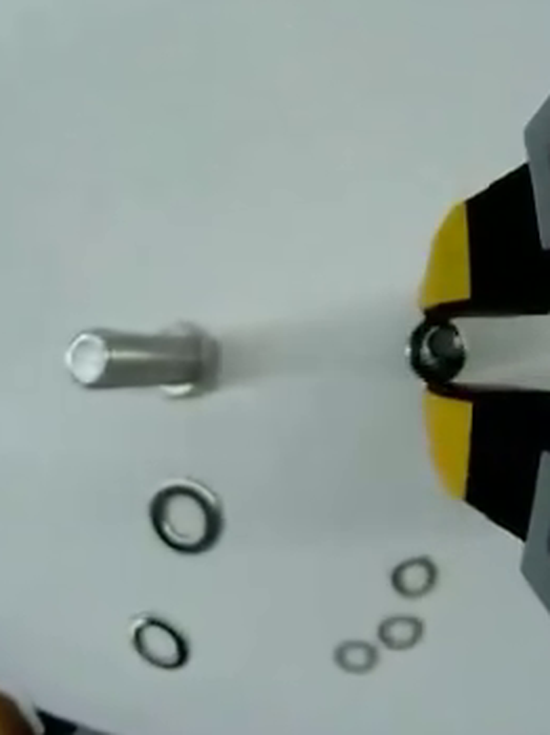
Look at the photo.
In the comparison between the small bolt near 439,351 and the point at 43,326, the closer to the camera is the small bolt near 439,351.
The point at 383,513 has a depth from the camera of 166 millimeters.
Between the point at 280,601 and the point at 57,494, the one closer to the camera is the point at 280,601.
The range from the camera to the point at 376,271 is 167 millimeters.
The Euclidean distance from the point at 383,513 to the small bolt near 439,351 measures 72 millimeters.
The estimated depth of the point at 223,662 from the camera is 186 millimeters.
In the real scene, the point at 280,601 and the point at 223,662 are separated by 52 millimeters, point to point.
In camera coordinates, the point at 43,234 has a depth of 219 millimeters.
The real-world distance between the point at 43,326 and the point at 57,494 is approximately 92 millimeters.
